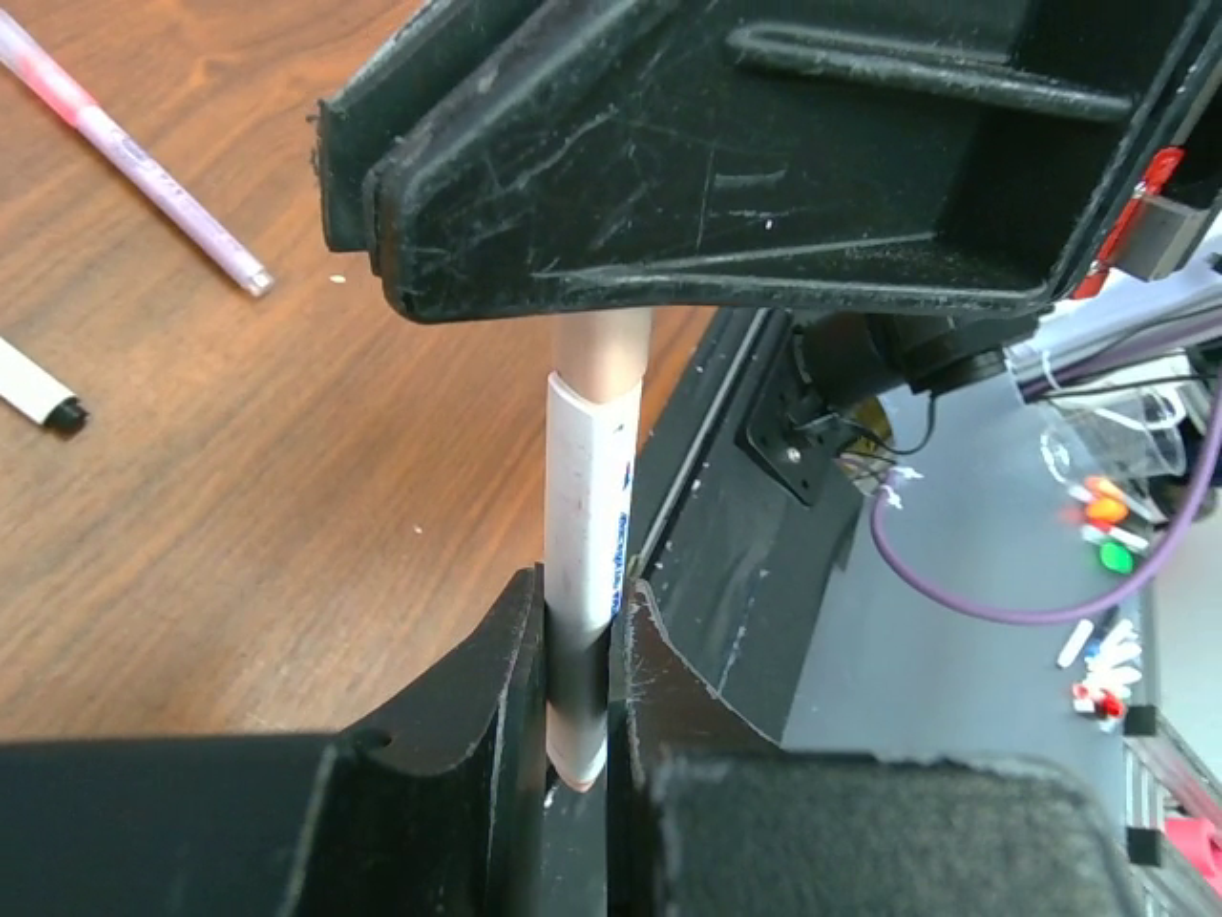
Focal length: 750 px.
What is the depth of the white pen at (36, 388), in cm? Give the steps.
Actual span ≈ 1.4 cm
Edge pixels: (19, 412), (48, 374)
Apparent span = √((48 - 19)² + (412 - 374)²) = 48 px
Depth = focal length × actual span / apparent span = 750 × 1.4 / 48 = 21.9 cm
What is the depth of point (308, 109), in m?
0.33
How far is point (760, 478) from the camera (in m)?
0.44
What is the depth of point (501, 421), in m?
0.34
